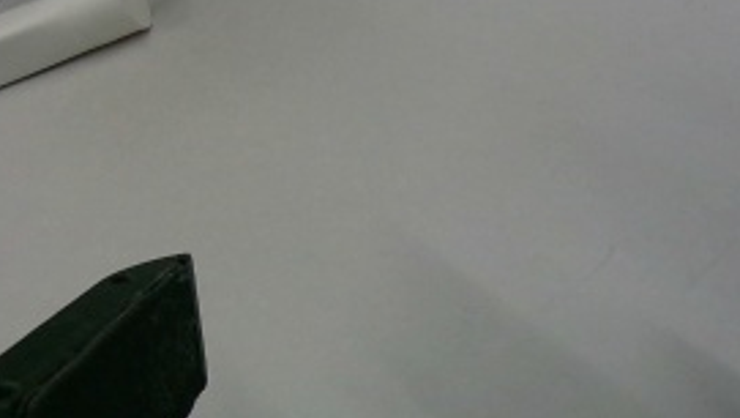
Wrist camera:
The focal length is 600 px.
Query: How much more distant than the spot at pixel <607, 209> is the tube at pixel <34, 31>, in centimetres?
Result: 10.5 cm
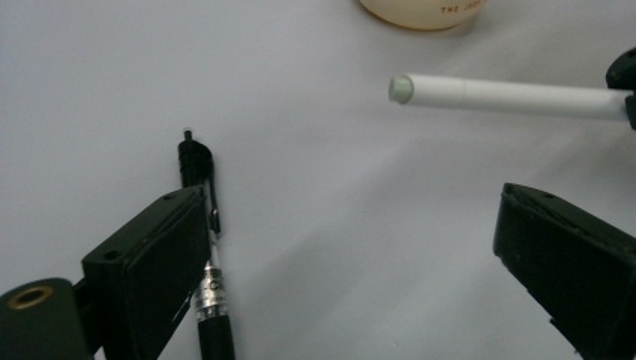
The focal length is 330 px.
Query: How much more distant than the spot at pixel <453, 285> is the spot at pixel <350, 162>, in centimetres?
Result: 3.1 cm
